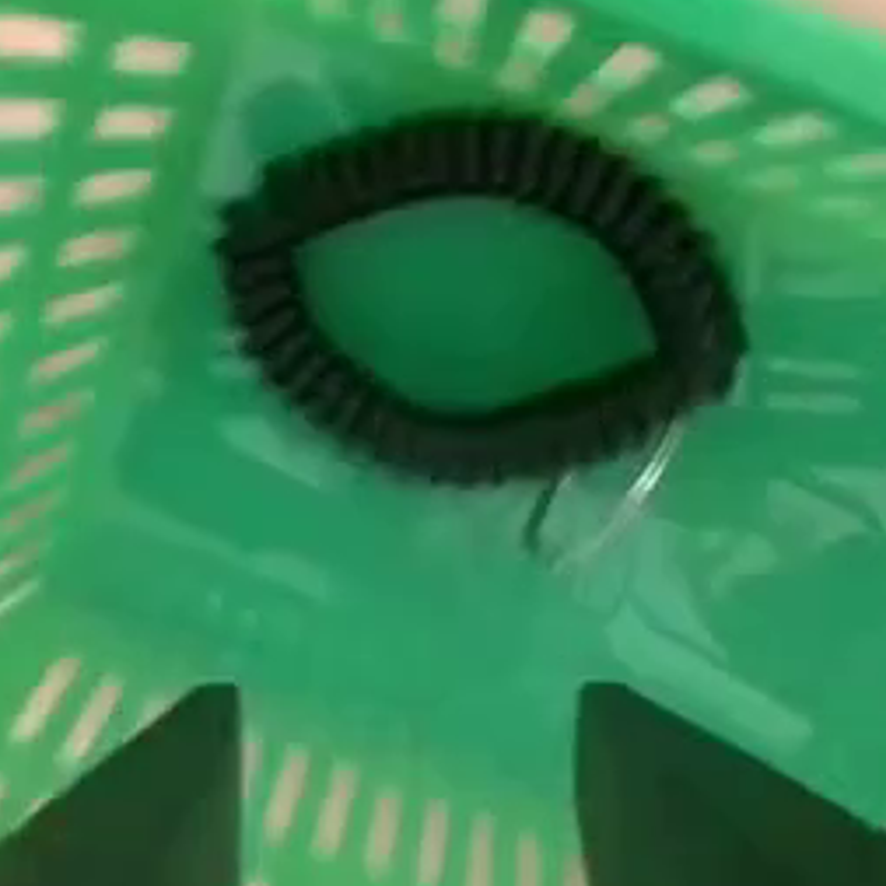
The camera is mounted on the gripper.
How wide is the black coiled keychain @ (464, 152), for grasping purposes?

5.2 centimeters

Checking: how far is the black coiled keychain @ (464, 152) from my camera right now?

12.7 centimeters

